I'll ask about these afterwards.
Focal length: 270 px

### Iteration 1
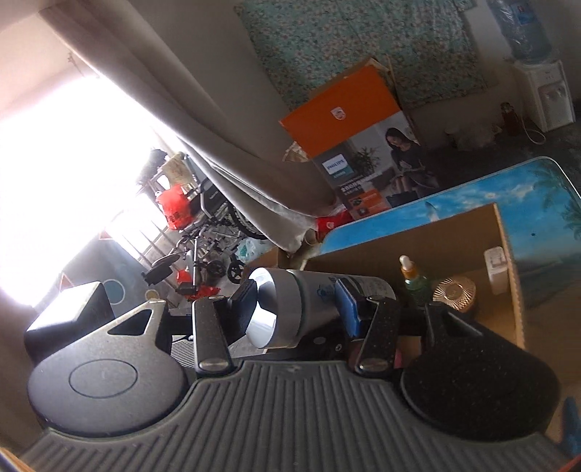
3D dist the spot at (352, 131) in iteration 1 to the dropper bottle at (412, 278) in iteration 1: 0.83 m

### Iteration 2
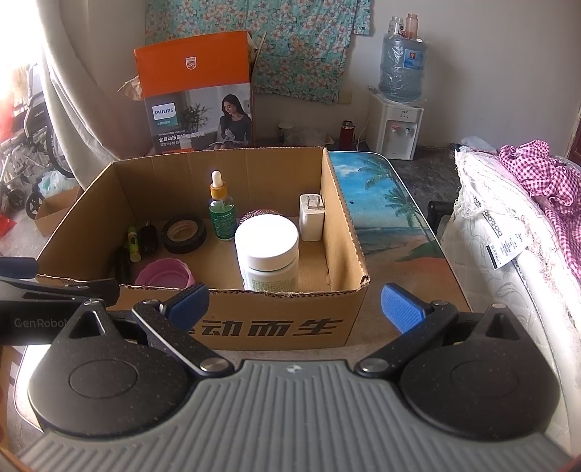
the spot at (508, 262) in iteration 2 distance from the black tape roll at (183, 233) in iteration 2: 0.54 m
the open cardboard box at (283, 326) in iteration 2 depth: 0.22 m
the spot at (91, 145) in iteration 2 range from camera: 1.09 m
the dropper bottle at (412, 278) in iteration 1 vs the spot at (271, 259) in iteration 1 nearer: The dropper bottle at (412, 278) in iteration 1
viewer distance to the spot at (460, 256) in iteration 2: 0.55 m
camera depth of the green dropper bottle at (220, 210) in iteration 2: 0.35 m
